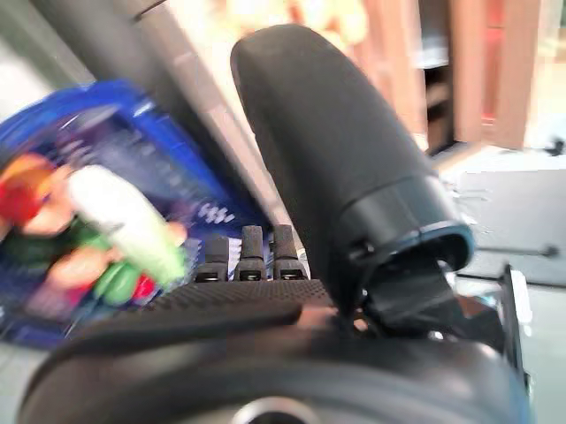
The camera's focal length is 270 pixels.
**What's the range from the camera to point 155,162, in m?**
Roughly 0.471 metres.

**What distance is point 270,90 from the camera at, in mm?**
74 millimetres, roughly.

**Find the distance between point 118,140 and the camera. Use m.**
0.434 metres from the camera.

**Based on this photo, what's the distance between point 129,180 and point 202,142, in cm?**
Roughly 18.9 centimetres in a straight line.

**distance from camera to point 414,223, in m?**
Roughly 0.052 metres from the viewpoint.

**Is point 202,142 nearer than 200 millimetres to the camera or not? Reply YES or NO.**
NO

